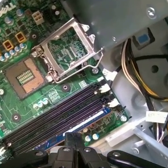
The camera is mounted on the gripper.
How wide must the gripper open to fit around the open processor socket seen at (24, 75)?
a. 2.1 centimetres b. 3.9 centimetres
Answer: b
How far off is the open processor socket seen at (24, 75) from the blue strip seen at (80, 125)?
a. 9.3 centimetres b. 5.3 centimetres
Answer: a
